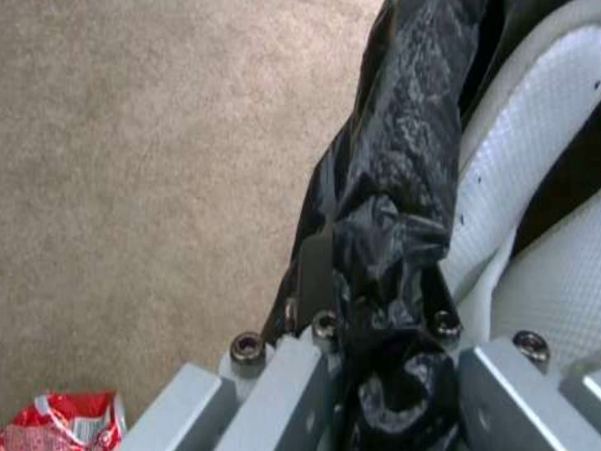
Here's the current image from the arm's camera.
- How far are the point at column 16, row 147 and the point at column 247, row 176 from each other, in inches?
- A string stretched from the point at column 16, row 147 to the point at column 247, row 176 would measure 10.1 in.
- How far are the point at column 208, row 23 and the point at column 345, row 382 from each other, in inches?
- A string stretched from the point at column 208, row 23 to the point at column 345, row 382 would measure 23.1 in.
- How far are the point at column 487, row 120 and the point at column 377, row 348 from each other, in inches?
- A string stretched from the point at column 487, row 120 to the point at column 377, row 348 would measure 3.5 in.
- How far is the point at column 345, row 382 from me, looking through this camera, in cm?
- The point at column 345, row 382 appears at a camera distance of 9.4 cm.
